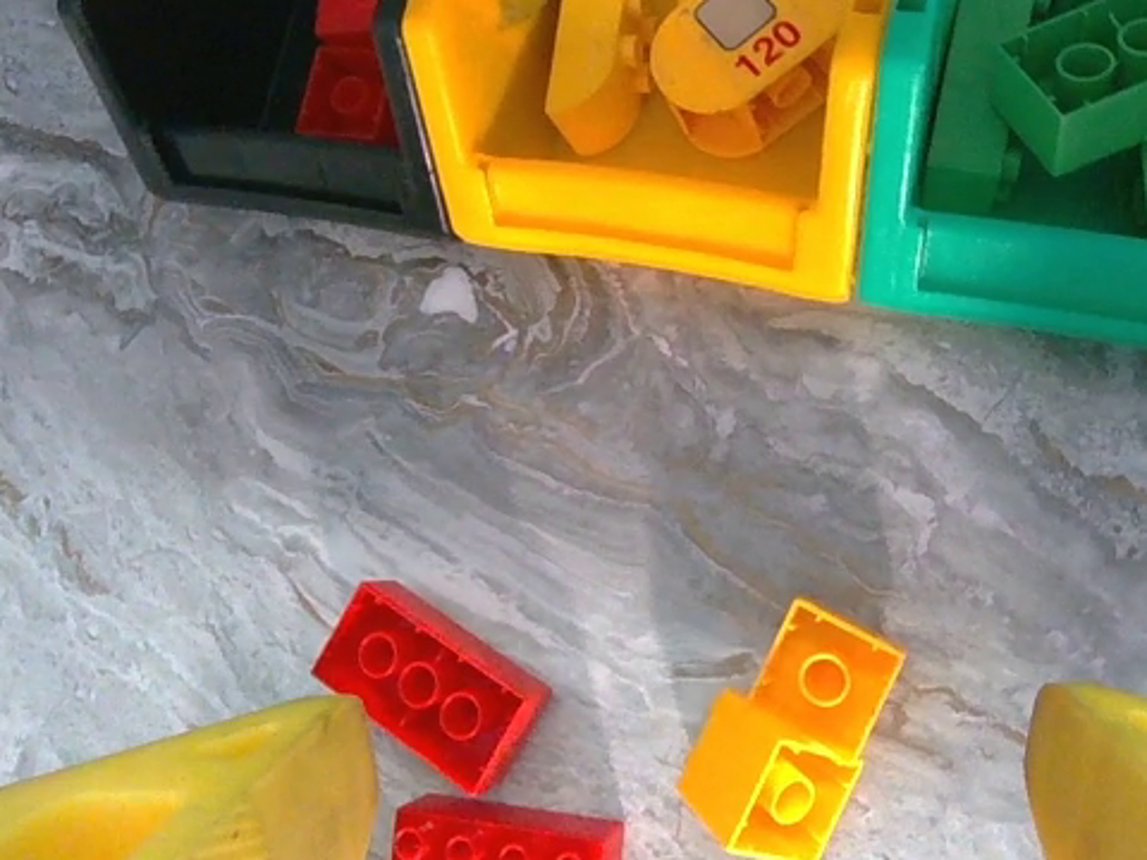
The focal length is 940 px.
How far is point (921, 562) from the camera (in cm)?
26.2
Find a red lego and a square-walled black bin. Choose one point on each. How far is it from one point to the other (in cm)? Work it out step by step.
Red lego: pixel (436, 686), depth: about 26.9 cm
Square-walled black bin: pixel (187, 1), depth: about 30.6 cm
Offset across the image: about 23.4 cm
Depth offset = 30.6 - 26.9 = 3.7 cm
Total distance = sqrt(offset across the image^2 + depth offset^2) = sqrt(23.4^2 + 3.7^2) = 23.7 cm
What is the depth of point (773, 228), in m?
0.244
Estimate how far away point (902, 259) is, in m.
0.234
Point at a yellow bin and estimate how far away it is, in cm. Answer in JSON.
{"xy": [765, 220], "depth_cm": 24.4}
